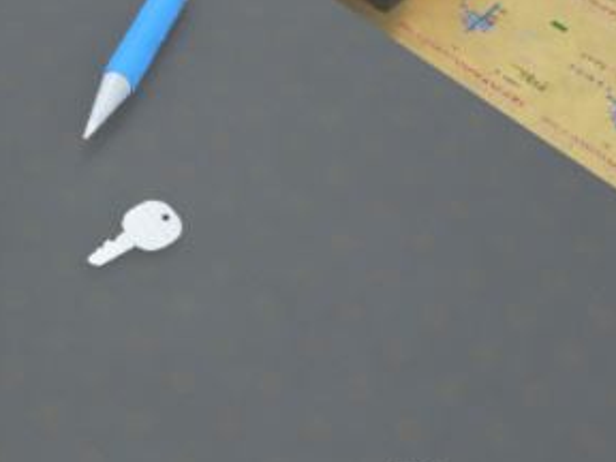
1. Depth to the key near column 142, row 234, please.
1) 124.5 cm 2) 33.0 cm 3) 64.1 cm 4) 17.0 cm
2
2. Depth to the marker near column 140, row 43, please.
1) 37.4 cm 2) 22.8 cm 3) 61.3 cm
1
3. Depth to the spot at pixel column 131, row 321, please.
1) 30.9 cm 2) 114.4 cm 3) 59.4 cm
1
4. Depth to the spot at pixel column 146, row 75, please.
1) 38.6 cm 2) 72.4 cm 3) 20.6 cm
1
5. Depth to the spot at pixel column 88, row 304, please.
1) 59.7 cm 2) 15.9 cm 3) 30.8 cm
3
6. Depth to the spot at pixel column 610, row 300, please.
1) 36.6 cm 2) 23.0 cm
1
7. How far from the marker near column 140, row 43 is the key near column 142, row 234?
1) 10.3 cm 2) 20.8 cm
1
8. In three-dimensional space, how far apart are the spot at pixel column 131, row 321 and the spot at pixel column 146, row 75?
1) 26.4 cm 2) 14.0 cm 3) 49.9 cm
2
